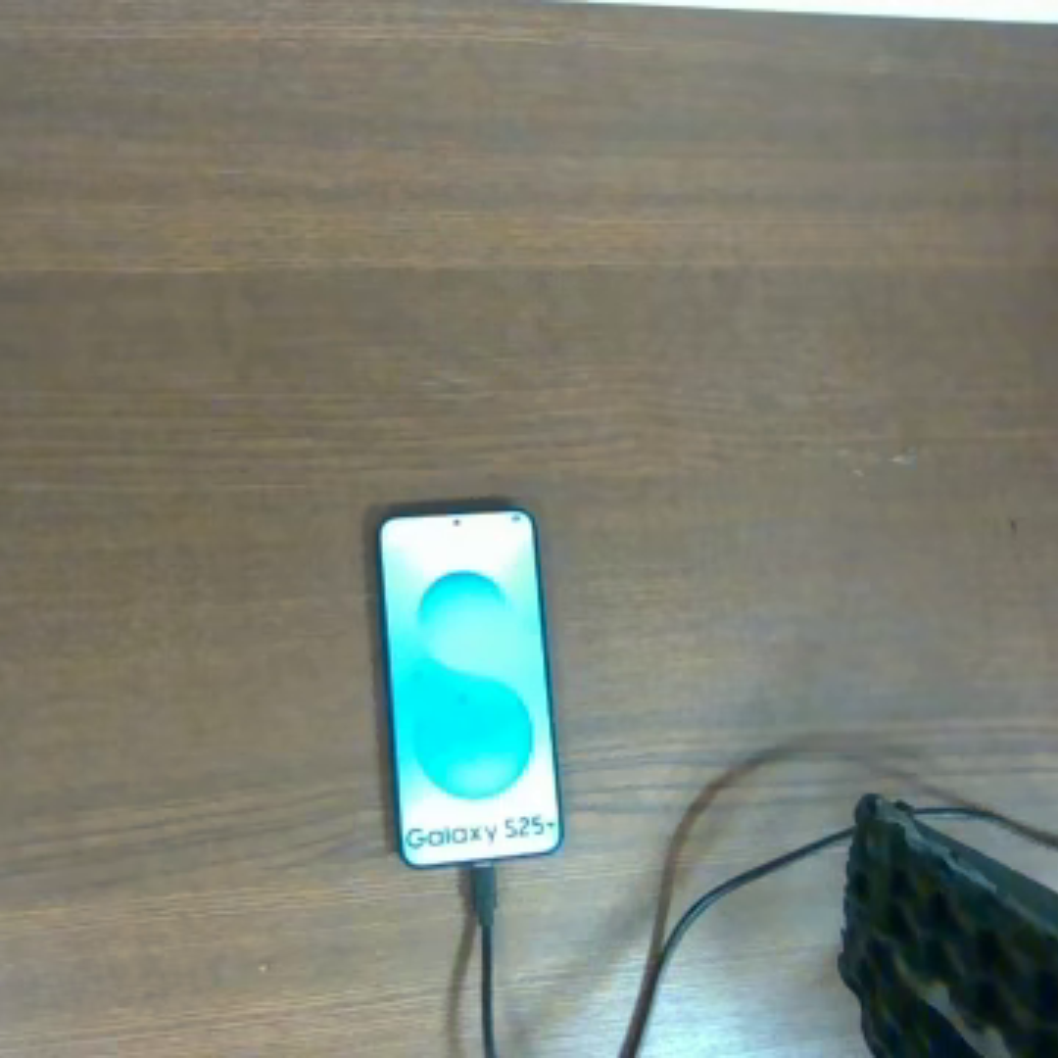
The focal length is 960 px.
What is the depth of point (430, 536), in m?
0.442
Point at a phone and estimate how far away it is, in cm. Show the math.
Location: (462, 577)
Opposite edges: (453, 513), (482, 859)
Span in the image = √((482 − 453)² + (859 − 513)²) = 347 px
Actual span ≈ 15.6 cm
Distance = focal length × actual span ÷ span in the image = 960 × 15.6 ÷ 347 = 43.2 cm
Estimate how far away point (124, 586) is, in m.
0.426
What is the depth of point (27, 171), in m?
0.444
